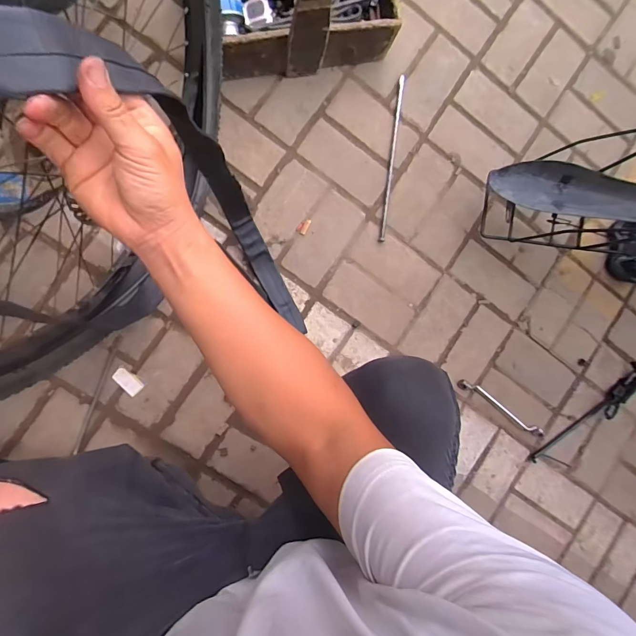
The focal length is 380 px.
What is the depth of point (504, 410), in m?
0.794
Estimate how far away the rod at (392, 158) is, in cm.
76.0
